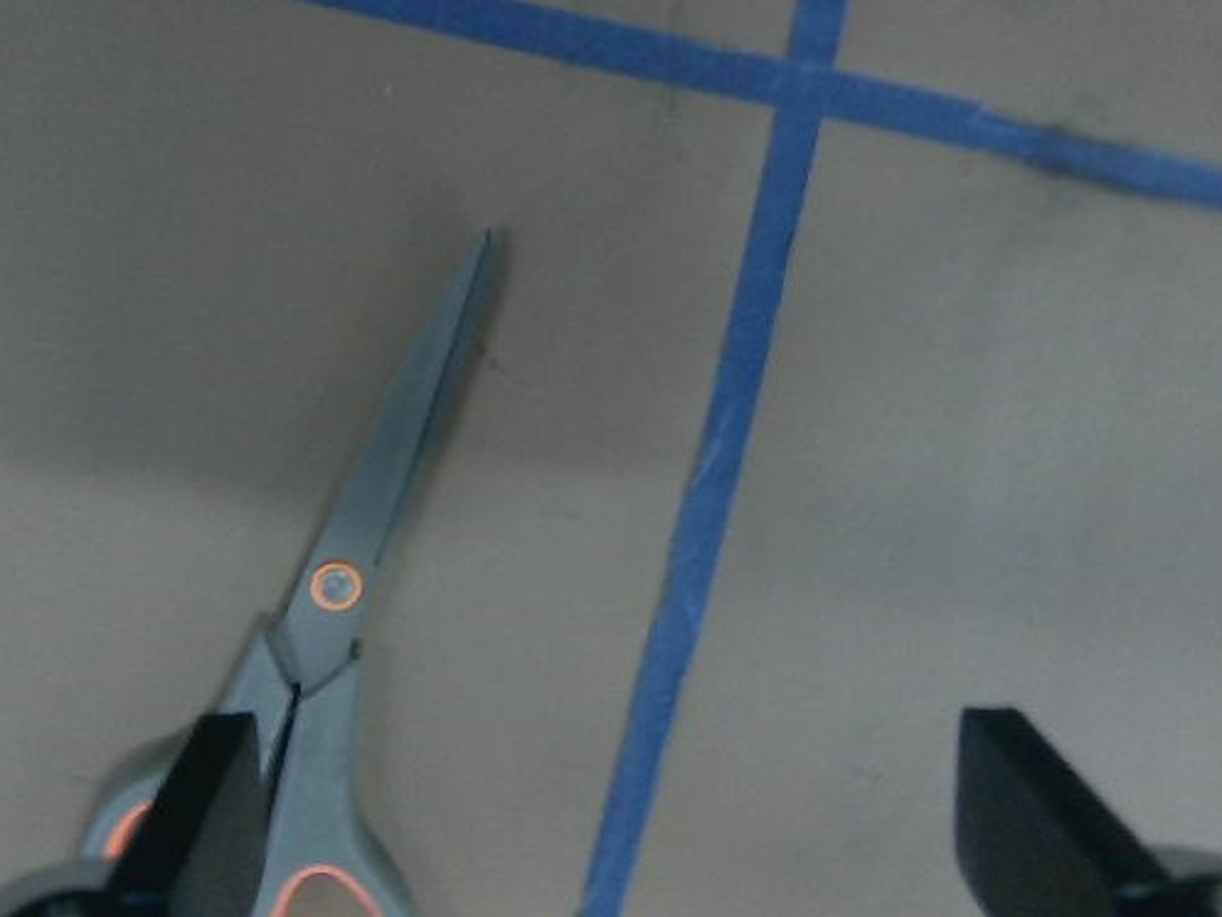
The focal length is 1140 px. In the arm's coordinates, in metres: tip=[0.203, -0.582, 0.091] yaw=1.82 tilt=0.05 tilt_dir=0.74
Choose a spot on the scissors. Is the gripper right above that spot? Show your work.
Scissors: at (227, 824)
Spot straight below the gripper: (559, 532)
Gap right in the picture ≈ -0.046 m
Gap up in the picture ≈ 0.006 m (measured in the arm's xy plane; from this camera angle, the point appears below the landing spot)
Picture right, in the arm's axes = (cos(yaw), sin(yaw)) = (cos(1.82), sin(1.82)) = (-0.247, 0.969)
Picture up, in the arm's axes = (-sin(yaw), cos(yaw)) = (-0.969, -0.247)
Move = gap right · picture right + gap up · picture up = -0.046 · (-0.247, 0.969) + 0.006 · (-0.969, -0.247) = (0.006, -0.046) m
Goal = tip + move = (0.203, -0.582) + (0.006, -0.046) = (0.209, -0.628) m
Distance to move = √(0.006² + (-0.046)²) = 0.046 m
Lined up (within 0.02 m)? 0.046 ≥ 0.02, so no
